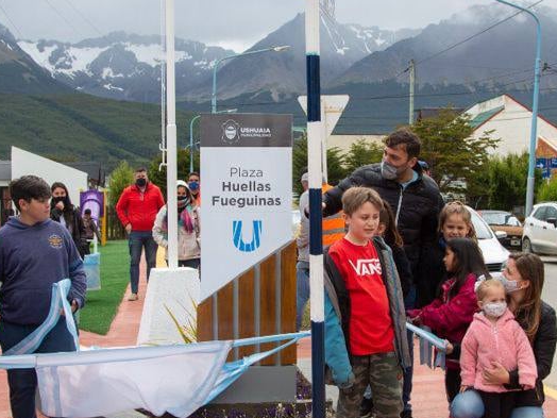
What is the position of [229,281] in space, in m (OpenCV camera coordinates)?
(-0.33, 0.48, 6.07)

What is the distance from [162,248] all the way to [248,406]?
1065 centimetres

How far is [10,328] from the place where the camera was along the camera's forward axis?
18.2ft

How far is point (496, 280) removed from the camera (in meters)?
5.95

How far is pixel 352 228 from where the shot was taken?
5285 mm

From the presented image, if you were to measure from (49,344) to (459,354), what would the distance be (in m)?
2.65

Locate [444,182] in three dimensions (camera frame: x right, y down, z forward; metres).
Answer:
(8.15, -1.31, 46.78)

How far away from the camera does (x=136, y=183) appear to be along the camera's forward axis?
13952 millimetres

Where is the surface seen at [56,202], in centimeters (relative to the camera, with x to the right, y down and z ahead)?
(-269, -8, 1099)

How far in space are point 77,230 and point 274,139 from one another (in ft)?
20.9

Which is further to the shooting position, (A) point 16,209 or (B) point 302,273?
(B) point 302,273

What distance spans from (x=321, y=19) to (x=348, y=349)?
1.84 metres

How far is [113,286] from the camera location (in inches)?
701

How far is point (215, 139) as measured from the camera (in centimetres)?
607

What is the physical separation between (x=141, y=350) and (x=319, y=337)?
114cm

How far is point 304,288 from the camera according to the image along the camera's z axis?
29.0 feet

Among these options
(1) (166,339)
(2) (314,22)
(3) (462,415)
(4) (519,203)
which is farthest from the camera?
(4) (519,203)

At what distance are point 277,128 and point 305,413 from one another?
6.14ft

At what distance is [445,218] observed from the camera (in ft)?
21.5

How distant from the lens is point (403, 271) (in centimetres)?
605

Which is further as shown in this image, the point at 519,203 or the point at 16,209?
the point at 519,203

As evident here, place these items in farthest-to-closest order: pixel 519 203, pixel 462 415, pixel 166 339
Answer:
pixel 519 203, pixel 166 339, pixel 462 415
